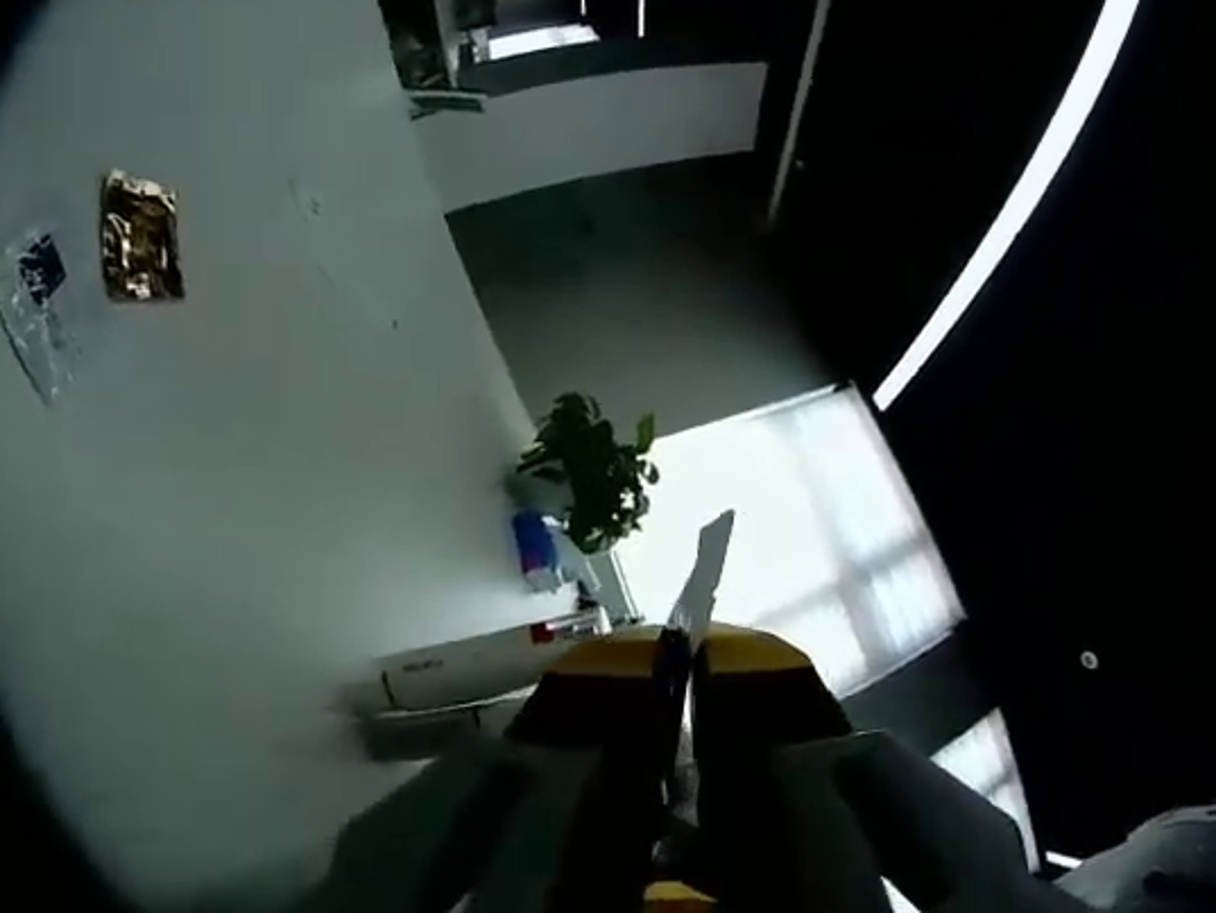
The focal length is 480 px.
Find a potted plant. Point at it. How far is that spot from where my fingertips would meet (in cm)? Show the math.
Where the fingertips would meet: at (665, 589), depth ≈ 12.4 cm
Potted plant: at (587, 479), depth ≈ 106.9 cm
Ahead = object depth − fingertip depth = 106.9 − 12.4 = 94.5 cm
Right of the fingertips ≈ -19.5 cm
Down from the fingertips ≈ 11.8 cm
Distance = √(ahead² + right² + down²) = √(94.5² + (-19.5)² + 11.8²) = 97.2 cm
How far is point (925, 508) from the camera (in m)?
2.73
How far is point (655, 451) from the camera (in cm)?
281.6
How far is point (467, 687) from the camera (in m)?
0.21
